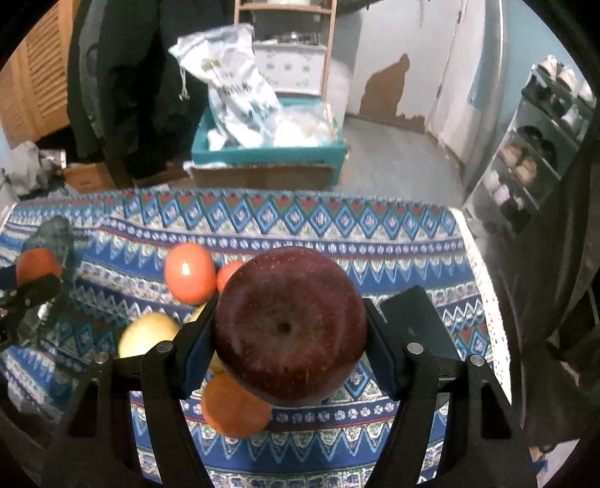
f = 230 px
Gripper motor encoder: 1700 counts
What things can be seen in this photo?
Fruit, red tomato-like items, patterned cloth, shoes, teal bin, hanging clothes
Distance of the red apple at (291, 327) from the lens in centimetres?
about 7.9 cm
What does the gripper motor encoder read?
1700 counts
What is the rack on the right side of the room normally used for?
It is used for storing shoes.
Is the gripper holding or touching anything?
Yes, it appears to be holding a round, dark red fruit that looks like an apple between its fingers.
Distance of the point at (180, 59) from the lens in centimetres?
about 33.9 cm
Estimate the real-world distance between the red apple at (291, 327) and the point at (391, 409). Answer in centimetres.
about 21.3 cm
